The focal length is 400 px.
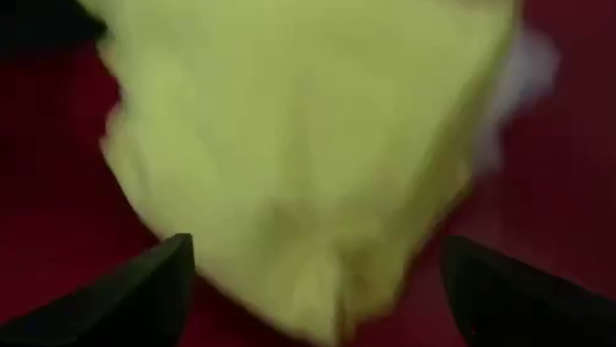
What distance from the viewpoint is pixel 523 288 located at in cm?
7.8

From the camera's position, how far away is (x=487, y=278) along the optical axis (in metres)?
0.089

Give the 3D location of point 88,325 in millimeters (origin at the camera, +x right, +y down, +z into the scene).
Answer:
(-33, 23, 58)

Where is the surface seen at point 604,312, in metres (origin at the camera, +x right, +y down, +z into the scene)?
(0.048, 0.023, 0.068)

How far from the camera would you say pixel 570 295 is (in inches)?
2.92

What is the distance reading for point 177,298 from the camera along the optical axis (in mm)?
94

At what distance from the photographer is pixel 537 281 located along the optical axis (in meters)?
0.080

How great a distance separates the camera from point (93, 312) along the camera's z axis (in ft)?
0.201

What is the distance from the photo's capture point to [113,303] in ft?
0.214

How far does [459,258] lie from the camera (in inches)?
3.93

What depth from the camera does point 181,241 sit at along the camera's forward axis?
0.322 feet

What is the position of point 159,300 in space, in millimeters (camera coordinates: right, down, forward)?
(-32, 27, 83)
